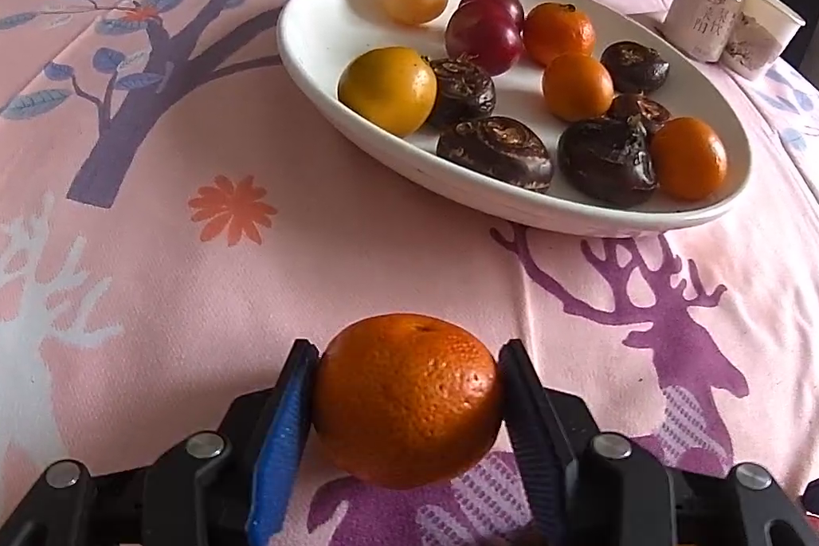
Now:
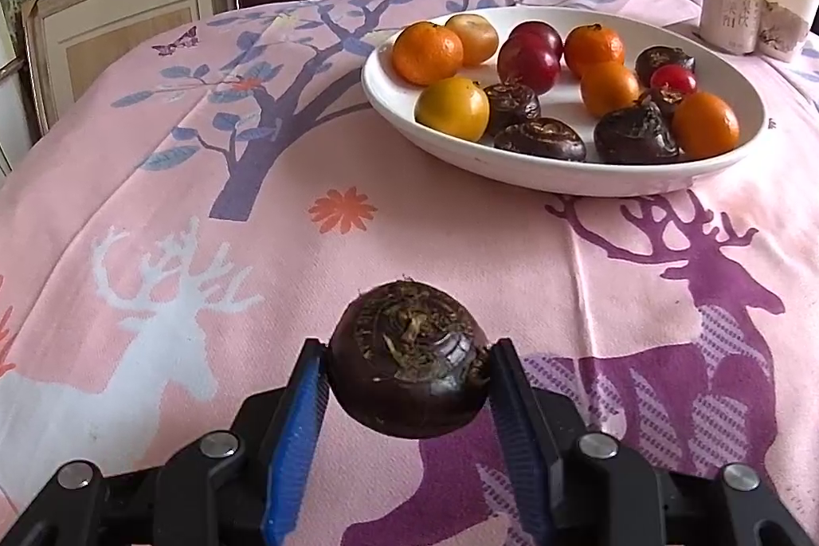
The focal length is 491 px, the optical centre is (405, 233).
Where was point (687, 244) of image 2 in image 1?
[652, 300]
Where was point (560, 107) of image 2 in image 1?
[514, 97]
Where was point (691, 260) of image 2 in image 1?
[657, 322]
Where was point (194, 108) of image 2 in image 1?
[77, 39]
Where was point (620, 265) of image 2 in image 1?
[578, 325]
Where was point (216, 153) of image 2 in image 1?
[88, 103]
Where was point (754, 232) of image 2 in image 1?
[723, 290]
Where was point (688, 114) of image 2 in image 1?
[673, 140]
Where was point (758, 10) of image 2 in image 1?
[734, 22]
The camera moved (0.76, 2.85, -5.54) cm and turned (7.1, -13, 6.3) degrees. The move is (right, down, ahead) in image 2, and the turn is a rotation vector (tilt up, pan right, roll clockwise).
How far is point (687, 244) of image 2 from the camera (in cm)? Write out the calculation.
In image 1: (652, 300)
Lens distortion: too large to triangulate
Depth by eye ≈ 20.2 cm
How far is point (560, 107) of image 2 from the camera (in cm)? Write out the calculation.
In image 1: (514, 97)
Lens distortion: too large to triangulate
Depth by eye ≈ 29.2 cm
